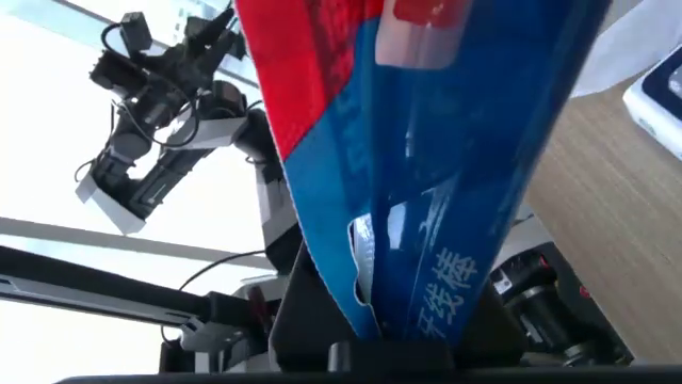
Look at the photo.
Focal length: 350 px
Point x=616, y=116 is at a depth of 33 cm.
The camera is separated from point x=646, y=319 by 28 cm.
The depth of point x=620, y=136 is 33 cm.
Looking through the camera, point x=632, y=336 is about 28 cm away.
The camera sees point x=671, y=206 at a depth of 29 cm.
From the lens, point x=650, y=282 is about 29 cm away.
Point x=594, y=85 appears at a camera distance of 35 cm.
